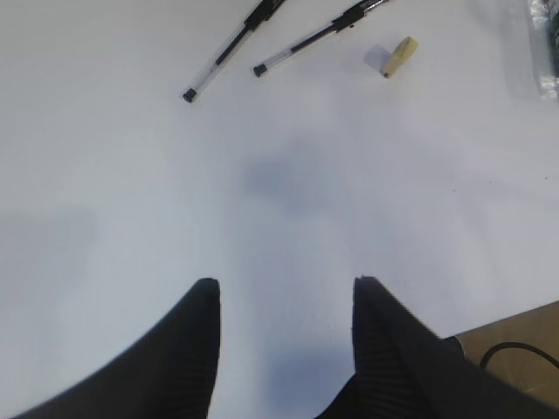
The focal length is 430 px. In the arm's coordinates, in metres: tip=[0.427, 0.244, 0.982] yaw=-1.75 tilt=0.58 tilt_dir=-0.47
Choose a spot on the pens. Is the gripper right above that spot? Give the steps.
Pens: at (231, 48)
Where the gripper would land: (232, 287)
Offset right in the image: about -0.007 m
Offset up in the image: about 0.195 m
Image right, in the arm's axes = (cos(yaw), sin(yaw)) = (cos(-1.75), sin(-1.75)) = (-0.178, -0.984)
Image up, in the arm's axes = (-sin(yaw), cos(yaw)) = (0.984, -0.178)
Move = offset right * image right + offset up * image up = -0.007 * (-0.178, -0.984) + 0.195 * (0.984, -0.178) = (0.193, -0.028) m
New position = tip + move = (0.427, 0.244) + (0.193, -0.028) = (0.620, 0.216) m
Length of the move = sqrt(0.193^2 + (-0.028)^2) = 0.195 m
Lined up (within 0.02 m)? 0.195 >= 0.02, so no
